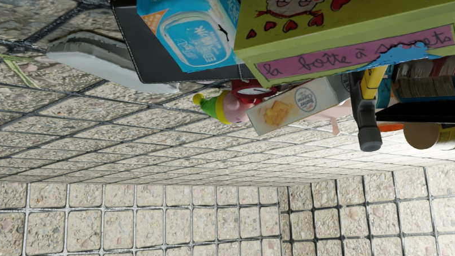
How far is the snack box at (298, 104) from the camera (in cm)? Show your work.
Edges: (250, 121), (348, 82)
Actual span ≈ 19.1 cm
Apparent span = √((348 - 250)² + (121 - 82)²) = 105 px
Focal length ≈ 520 px
Distance from the camera = focal length × actual span / apparent span = 520 × 19.1 / 105 = 94.6 cm
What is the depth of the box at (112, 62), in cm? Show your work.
Edges: (49, 43), (179, 90)
Actual span ≈ 21.1 cm
Apparent span = √((179 - 49)² + (90 - 43)²) = 138 px
Distance from the camera = focal length × actual span / apparent span = 520 × 21.1 / 138 = 79.5 cm
